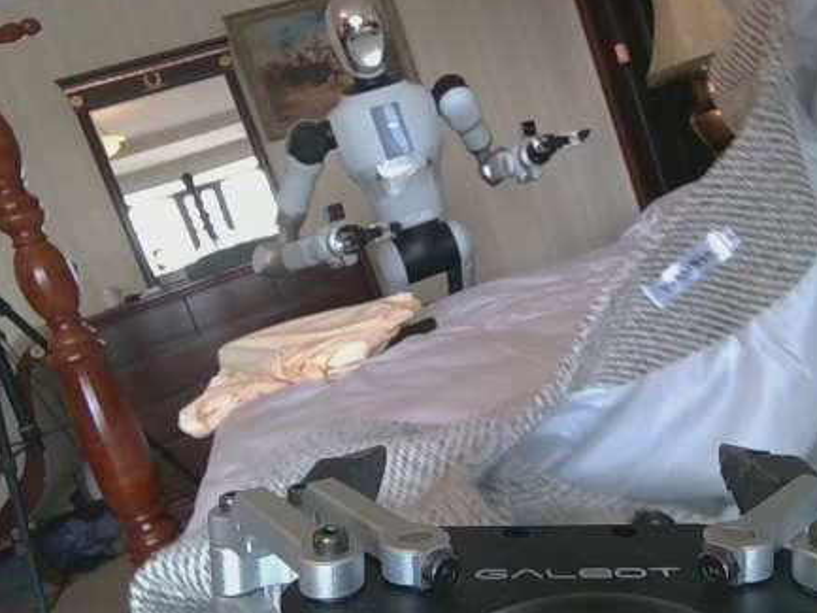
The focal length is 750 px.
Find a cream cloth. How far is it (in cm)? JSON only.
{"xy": [325, 346], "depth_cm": 139.9}
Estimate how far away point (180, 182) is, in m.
3.38
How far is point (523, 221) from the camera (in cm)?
394.5
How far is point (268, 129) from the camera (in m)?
3.51
